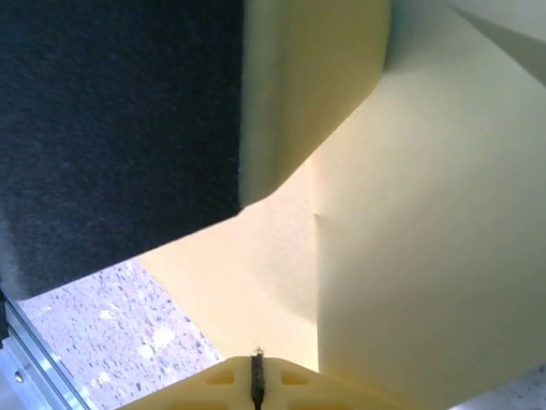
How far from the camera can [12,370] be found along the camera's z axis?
0.329m

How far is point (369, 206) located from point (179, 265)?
74mm

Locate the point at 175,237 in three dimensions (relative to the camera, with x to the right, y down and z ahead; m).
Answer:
(-0.013, 0.004, 0.055)

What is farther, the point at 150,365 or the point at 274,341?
the point at 150,365

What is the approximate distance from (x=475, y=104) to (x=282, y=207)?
0.048 m

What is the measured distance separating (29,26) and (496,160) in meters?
0.070

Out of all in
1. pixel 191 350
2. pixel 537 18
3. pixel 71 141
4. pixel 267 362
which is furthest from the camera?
pixel 191 350

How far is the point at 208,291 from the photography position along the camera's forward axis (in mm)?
133

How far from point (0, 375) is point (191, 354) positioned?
320mm

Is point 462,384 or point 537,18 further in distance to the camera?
point 462,384

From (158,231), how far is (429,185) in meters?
0.053

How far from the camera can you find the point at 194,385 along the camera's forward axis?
0.240 ft

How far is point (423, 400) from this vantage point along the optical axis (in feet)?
0.296

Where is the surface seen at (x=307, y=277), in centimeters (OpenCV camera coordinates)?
(0.8, 1.8, 10.5)

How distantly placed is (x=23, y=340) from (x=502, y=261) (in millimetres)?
325

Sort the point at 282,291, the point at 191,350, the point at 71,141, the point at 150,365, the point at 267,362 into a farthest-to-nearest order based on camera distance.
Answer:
the point at 150,365 > the point at 191,350 > the point at 282,291 > the point at 267,362 > the point at 71,141

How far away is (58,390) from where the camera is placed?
0.268 m

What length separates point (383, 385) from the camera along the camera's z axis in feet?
0.310

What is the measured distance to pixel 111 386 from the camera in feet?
0.690

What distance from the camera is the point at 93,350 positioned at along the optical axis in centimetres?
21.1

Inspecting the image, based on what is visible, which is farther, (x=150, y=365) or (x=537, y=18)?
(x=150, y=365)

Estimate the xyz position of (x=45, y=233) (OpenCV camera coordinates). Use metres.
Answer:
(-0.026, 0.003, 0.046)

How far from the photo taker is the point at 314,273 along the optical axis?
0.338 ft
